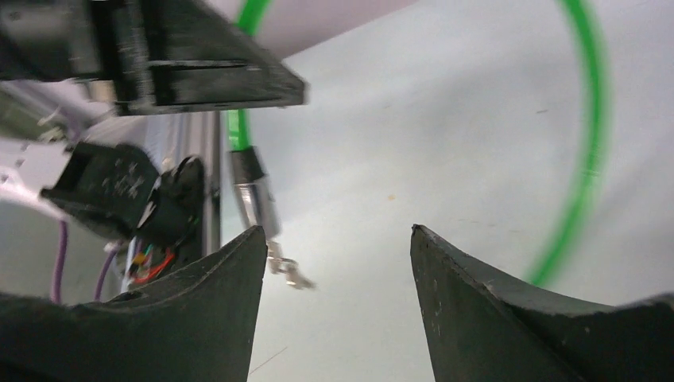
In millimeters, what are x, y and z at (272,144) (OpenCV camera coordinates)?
(-91, -64, 459)

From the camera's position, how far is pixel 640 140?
0.305 metres

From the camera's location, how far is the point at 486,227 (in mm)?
316

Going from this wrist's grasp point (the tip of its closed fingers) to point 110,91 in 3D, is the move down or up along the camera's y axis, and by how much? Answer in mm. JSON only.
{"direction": "up", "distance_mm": 62}

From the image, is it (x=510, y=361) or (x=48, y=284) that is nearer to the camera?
(x=510, y=361)

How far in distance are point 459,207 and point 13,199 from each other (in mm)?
411

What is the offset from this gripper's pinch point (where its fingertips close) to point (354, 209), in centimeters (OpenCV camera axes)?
(1.6, 0.2, 22.1)

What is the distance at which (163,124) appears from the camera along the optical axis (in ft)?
1.836

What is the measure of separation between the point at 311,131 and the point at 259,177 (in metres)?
0.249

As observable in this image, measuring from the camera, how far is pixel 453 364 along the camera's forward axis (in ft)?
0.308

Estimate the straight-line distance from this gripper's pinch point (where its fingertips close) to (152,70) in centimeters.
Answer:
12.1

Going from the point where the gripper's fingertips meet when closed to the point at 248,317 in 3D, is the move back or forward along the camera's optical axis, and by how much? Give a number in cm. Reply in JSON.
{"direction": "back", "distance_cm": 3.2}

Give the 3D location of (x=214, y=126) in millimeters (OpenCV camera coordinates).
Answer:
(-189, -100, 514)

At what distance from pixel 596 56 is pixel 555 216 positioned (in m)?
0.193

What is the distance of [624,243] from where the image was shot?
273 millimetres

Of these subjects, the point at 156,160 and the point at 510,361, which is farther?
the point at 156,160

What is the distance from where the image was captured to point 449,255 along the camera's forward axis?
10.5 cm

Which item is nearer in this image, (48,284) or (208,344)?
(208,344)

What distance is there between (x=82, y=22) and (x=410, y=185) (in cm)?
29.2

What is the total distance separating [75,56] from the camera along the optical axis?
14.8cm

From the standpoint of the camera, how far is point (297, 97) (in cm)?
19.2

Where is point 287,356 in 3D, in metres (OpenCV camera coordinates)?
(-0.050, 0.155, 0.323)

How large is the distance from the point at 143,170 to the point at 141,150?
2.5 cm

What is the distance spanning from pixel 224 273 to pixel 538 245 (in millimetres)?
287

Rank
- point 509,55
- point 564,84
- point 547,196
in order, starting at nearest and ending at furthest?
point 547,196 → point 564,84 → point 509,55

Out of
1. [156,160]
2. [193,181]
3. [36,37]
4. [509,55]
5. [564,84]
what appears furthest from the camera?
[156,160]

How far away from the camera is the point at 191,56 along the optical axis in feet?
0.574
